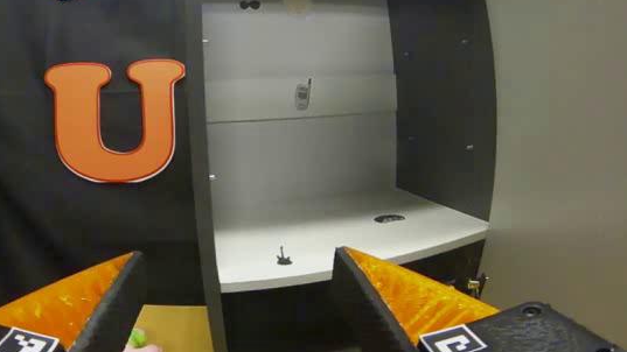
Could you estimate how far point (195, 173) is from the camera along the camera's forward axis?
286 mm

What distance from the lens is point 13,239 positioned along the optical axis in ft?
2.138

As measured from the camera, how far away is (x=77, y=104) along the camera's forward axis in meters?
0.631

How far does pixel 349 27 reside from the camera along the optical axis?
1.905 ft

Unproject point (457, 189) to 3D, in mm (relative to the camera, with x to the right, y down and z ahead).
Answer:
(208, 31, 518)

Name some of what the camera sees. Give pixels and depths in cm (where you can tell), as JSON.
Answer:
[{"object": "door", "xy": [600, 54]}, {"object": "cabinet", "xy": [320, 54], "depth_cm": 57.4}]

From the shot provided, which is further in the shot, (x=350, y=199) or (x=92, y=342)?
(x=350, y=199)

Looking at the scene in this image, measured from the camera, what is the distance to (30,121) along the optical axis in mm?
604

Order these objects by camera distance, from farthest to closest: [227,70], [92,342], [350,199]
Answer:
[350,199], [227,70], [92,342]

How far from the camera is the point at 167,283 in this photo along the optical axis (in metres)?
0.760

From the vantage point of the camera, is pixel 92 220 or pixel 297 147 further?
pixel 92 220

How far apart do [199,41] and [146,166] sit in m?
0.506

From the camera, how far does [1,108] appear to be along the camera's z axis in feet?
1.868

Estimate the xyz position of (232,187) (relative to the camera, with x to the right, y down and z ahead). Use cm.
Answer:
(-12.6, 2.2, 58.2)

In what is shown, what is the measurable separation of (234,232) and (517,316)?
1.409 ft

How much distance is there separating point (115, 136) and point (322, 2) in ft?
1.630

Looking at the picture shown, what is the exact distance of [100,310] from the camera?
0.325ft

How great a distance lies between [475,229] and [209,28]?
504mm
